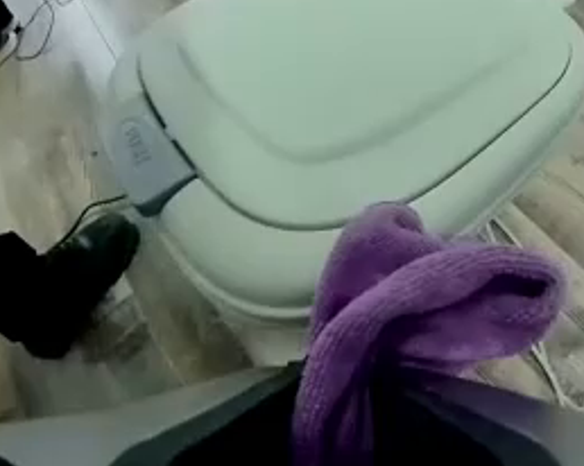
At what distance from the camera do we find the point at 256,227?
0.119m

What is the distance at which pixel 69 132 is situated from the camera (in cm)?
74.8

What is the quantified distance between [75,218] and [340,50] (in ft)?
2.218

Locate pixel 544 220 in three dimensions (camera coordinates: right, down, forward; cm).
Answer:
(43.6, -1.5, 49.8)

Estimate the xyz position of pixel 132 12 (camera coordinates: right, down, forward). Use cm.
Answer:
(-53.6, -69.4, 94.0)

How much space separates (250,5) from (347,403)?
0.646 feet

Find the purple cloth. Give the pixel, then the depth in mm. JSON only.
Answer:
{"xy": [390, 322], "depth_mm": 98}

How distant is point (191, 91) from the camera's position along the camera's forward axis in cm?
14.4

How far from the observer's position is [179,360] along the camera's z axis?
50.7 centimetres

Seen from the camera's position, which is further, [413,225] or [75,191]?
[75,191]

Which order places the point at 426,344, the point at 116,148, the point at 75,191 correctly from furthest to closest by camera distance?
the point at 75,191
the point at 116,148
the point at 426,344

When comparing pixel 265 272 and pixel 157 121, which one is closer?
pixel 265 272

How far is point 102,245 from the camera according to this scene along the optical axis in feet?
1.788

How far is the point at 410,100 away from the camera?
0.416 feet

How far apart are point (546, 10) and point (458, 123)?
13.1cm

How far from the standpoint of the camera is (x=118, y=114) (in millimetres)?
152

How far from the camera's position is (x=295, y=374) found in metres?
0.103

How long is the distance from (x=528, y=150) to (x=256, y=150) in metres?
0.114
